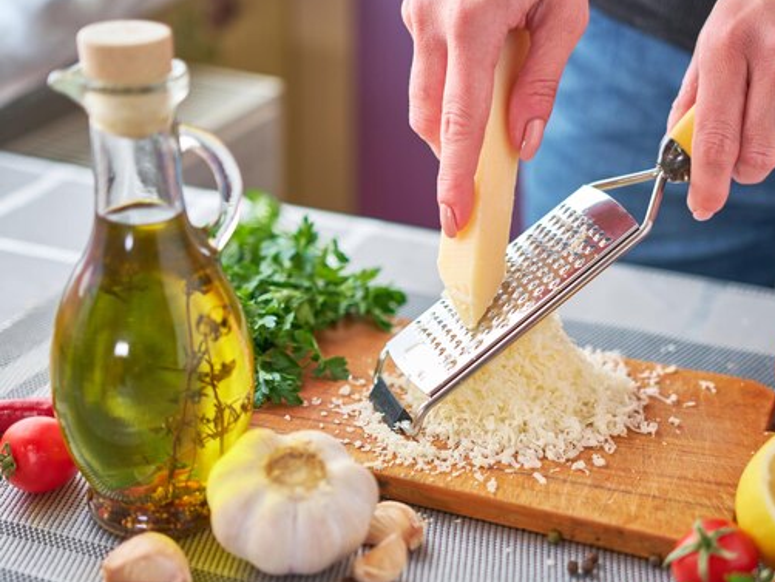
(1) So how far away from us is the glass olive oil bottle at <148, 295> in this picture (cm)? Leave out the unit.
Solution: 77.3
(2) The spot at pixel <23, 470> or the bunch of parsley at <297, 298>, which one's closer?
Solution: spot at pixel <23, 470>
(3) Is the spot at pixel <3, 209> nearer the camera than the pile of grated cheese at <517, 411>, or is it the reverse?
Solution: pile of grated cheese at <517, 411>
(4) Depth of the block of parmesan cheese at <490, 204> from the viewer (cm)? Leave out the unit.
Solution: 86.5
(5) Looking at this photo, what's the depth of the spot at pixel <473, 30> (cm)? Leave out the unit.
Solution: 84.0
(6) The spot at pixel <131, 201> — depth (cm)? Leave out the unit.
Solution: 76.7
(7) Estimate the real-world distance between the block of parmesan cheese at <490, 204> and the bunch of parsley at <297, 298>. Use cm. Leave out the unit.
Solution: 14.3
